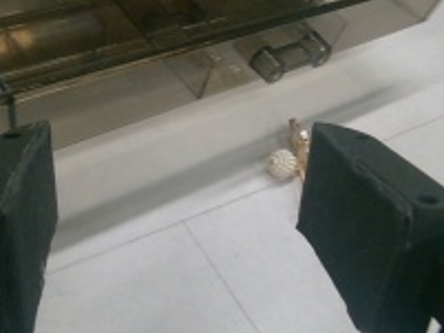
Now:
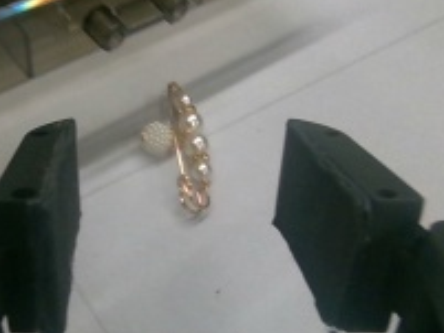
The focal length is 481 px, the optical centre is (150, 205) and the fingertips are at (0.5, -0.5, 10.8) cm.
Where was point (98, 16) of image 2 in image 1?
[265, 54]
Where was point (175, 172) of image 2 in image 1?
[294, 193]
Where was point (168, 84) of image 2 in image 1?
[290, 120]
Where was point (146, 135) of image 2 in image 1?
[276, 160]
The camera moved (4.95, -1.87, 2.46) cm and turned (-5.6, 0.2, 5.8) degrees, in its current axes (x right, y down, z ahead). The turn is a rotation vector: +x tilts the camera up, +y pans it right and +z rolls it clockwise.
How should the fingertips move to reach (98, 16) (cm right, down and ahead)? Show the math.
Same point in image 1: (265, 54)
Lens distortion: small
With the camera's turn undone = (265, 54) rotated by (5.6, -0.2, -5.8) degrees = (249, -11)
Parallax in x = 249 − 98 = 151 px
Pixels from centre = 249 − 150 = 99 px
Depth = (focal length × move right − pixels from centre × move ahead) / parallax = (481 × 4.95 − 99 × 2.46) / 151 = (2380.95 − 243.54) / 151 = 2137.41 / 151 = 14.2 cm
Right of the camera = (x − centre x) × depth / focal length = (98 − 150) × 14.2 / 481 = -1.5 cm
Down from the camera = (y − centre y) × depth / focal length = (16 − 205) × 14.2 / 481 = -5.6 cm
From the fingertips = (right, down, depth) − fingertips = (-1.5, -5.6, 14.2) − (0.5, -0.5, 10.8) = (-2.0, -5.1, 3.4) cm
Would closing now pinch that exact spot? no
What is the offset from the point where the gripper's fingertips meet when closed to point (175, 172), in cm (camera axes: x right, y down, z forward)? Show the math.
Same point in image 1: (294, 193)
Lens distortion: small
With the camera's turn undone = (294, 193) rotated by (5.6, -0.2, -5.8) degrees = (289, 131)
Parallax in x = 289 − 175 = 114 px
Pixels from centre = 289 − 150 = 139 px
Depth = (focal length × move right − pixels from centre × move ahead) / parallax = (481 × 4.95 − 139 × 2.46) / 114 = (2380.95 − 341.94) / 114 = 2039.01 / 114 = 17.9 cm
Right of the camera = (x − centre x) × depth / focal length = (175 − 150) × 17.9 / 481 = 0.9 cm
Down from the camera = (y − centre y) × depth / focal length = (172 − 205) × 17.9 / 481 = -1.2 cm
From the fingertips = (right, down, depth) − fingertips = (0.9, -1.2, 17.9) − (0.5, -0.5, 10.8) = (0.4, -0.7, 7.1) cm
Would closing now pinch that exact spot? no
